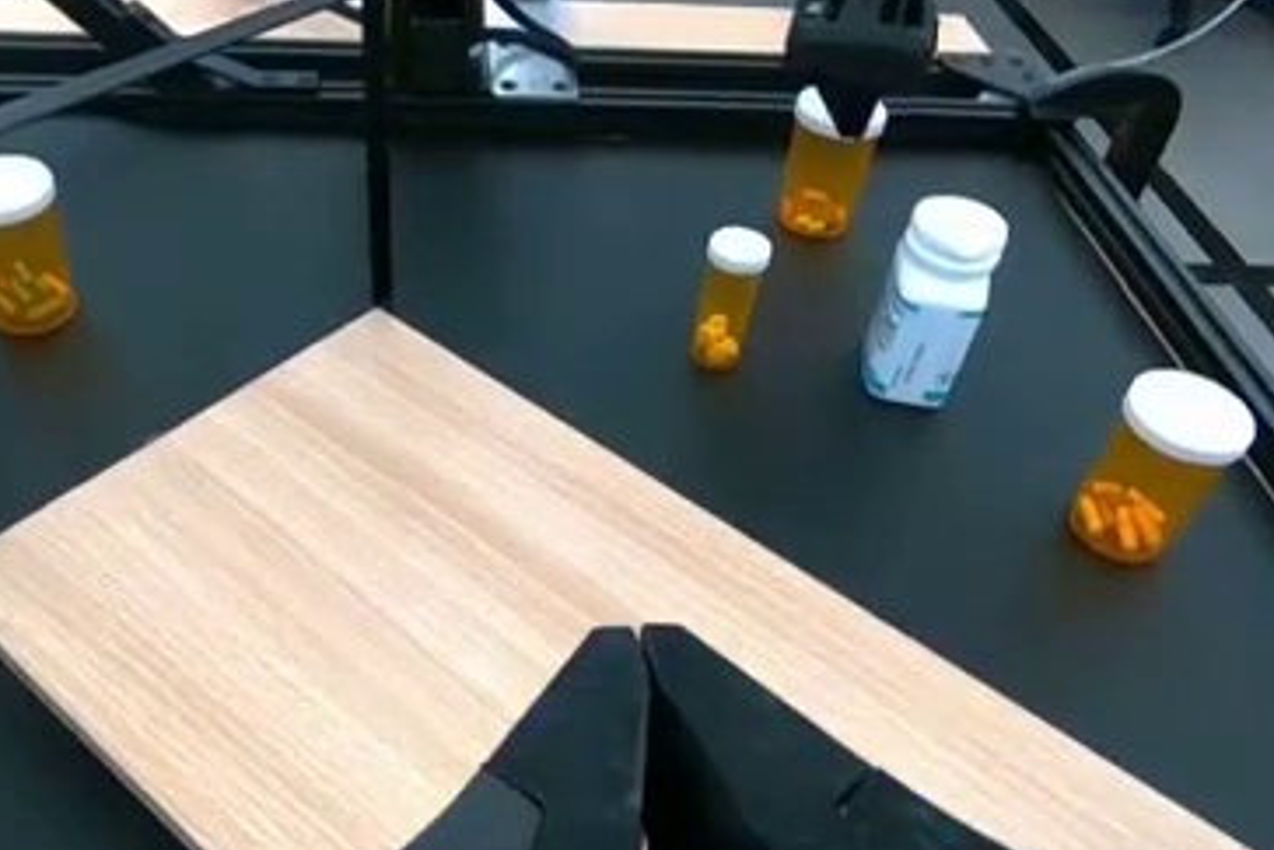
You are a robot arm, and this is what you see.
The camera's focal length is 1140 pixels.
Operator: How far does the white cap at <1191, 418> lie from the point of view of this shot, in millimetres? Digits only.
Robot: 416
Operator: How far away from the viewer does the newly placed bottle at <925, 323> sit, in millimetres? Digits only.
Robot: 479
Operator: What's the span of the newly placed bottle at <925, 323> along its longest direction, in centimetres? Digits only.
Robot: 9
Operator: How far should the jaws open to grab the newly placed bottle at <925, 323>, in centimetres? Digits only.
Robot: 4
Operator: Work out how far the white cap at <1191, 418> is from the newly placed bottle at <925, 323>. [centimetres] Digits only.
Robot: 11
